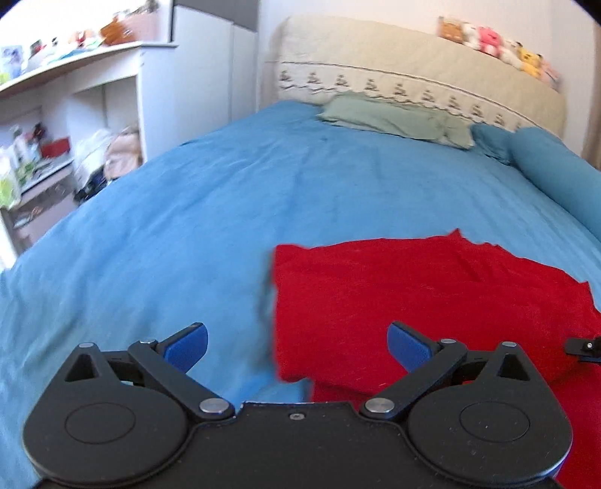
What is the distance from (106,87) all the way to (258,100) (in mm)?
980

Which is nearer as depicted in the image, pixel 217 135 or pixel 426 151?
pixel 217 135

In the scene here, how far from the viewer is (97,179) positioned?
2.363 ft

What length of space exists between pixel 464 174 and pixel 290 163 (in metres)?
0.482

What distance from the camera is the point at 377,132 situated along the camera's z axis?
93.7cm

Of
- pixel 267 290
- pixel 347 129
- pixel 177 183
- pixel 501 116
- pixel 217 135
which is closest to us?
pixel 267 290

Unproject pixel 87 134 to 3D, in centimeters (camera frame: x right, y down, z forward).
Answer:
(-74.7, -43.7, 70.4)

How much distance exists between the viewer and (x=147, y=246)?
0.278 m

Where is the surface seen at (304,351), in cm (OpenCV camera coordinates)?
(0.4, 6.6, 19.2)

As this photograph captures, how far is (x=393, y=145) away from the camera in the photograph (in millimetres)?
785

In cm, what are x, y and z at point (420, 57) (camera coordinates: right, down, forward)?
(65.9, -108.1, 111.3)

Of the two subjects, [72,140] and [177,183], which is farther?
[72,140]

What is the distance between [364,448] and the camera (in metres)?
0.046

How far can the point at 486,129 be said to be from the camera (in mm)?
1070

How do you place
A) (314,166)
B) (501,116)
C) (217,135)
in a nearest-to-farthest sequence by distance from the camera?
(314,166)
(217,135)
(501,116)

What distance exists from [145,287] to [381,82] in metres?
1.498

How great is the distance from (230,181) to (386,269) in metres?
0.289

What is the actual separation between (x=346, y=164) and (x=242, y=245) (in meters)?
0.355

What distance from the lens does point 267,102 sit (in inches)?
58.73

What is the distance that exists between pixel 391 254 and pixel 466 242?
0.138m

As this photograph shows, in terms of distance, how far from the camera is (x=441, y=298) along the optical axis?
9.83 inches

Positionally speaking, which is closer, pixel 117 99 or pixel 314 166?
pixel 314 166

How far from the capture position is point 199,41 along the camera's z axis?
76.6 cm
